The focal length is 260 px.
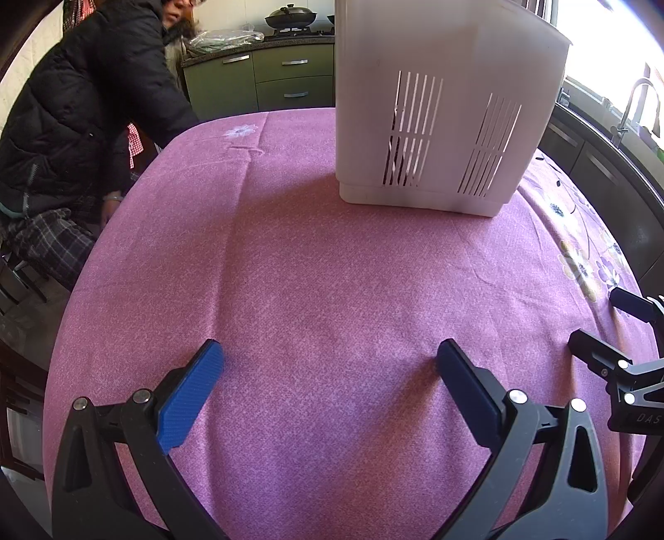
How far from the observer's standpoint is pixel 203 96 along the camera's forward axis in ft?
3.554

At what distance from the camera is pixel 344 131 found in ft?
0.419

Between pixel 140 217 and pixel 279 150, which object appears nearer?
pixel 140 217

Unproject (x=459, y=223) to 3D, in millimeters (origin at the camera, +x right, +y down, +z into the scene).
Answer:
(94, -35, 167)

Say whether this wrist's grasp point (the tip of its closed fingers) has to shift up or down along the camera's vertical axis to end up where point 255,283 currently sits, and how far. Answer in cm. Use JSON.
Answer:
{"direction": "up", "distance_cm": 2.9}

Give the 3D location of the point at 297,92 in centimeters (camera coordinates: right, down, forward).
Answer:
(-19.8, -108.3, 125.5)

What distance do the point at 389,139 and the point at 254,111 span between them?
5.075ft

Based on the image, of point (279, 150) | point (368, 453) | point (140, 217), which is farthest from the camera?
point (279, 150)

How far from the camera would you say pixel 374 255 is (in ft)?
0.484

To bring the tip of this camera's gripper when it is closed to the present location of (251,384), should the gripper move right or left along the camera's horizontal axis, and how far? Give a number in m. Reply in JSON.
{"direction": "left", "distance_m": 0.035}

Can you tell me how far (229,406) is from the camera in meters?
0.097

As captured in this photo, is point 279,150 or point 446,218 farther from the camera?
point 279,150

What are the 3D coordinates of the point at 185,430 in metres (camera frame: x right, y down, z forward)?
(-0.050, 0.055, 0.066)

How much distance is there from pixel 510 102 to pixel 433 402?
162mm

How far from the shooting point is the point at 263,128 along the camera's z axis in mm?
259

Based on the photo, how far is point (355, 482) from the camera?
0.079 metres

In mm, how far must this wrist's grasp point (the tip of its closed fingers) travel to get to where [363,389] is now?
35

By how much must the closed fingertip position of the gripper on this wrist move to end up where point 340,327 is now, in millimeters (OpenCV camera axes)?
(5, -9, -9)

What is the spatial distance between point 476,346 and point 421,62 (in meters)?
0.144

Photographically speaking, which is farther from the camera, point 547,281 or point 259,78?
point 259,78

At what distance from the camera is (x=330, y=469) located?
0.082 meters

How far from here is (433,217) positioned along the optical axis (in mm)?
169

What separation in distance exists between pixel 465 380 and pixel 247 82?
161.3cm

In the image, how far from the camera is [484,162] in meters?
0.130

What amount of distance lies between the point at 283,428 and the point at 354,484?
0.039 m

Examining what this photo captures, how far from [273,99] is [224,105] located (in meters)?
0.298

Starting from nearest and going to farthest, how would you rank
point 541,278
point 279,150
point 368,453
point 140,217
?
point 368,453 → point 541,278 → point 140,217 → point 279,150
